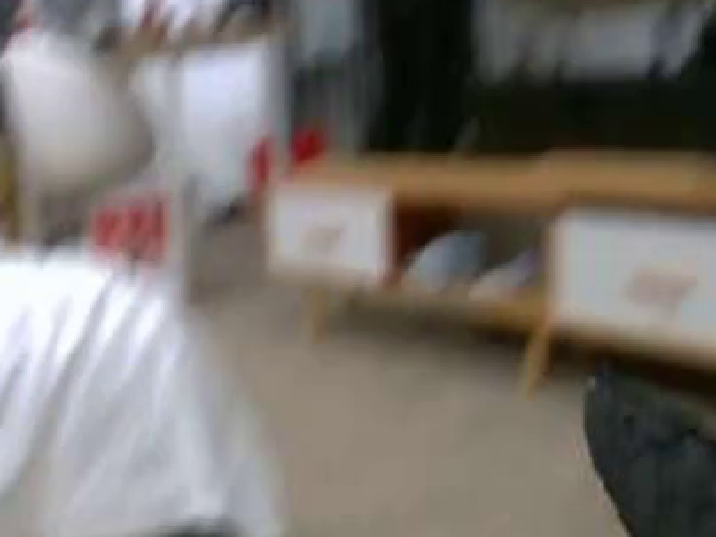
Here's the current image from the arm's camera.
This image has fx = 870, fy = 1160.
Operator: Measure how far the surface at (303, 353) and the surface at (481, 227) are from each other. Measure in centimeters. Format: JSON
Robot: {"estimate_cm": 55.5}
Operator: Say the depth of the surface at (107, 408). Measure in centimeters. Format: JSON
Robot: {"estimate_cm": 77.2}
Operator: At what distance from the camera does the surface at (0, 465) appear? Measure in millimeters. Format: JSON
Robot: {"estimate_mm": 694}
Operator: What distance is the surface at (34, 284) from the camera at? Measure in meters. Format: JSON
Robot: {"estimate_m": 0.804}
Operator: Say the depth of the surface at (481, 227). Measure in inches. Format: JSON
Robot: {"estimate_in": 90.3}
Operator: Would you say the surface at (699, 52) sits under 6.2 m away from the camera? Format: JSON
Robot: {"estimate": true}
